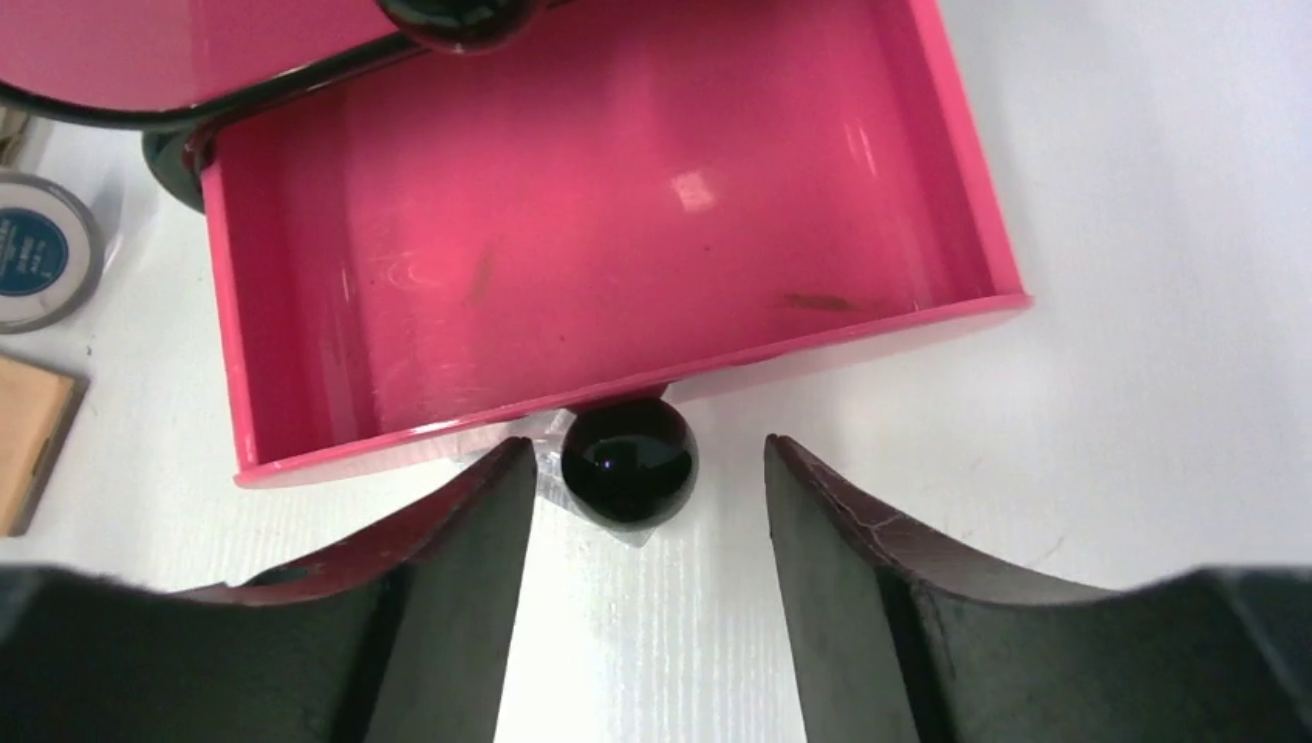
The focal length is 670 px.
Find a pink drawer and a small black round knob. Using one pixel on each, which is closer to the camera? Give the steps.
Pink drawer: at (543, 225), depth ~ 17.8 cm
Small black round knob: at (630, 448), depth ~ 14.4 cm
Compare the depths: 14.4 < 17.8
Answer: small black round knob
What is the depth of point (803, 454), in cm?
12.8
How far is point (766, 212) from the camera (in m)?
0.170
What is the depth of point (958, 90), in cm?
13.7
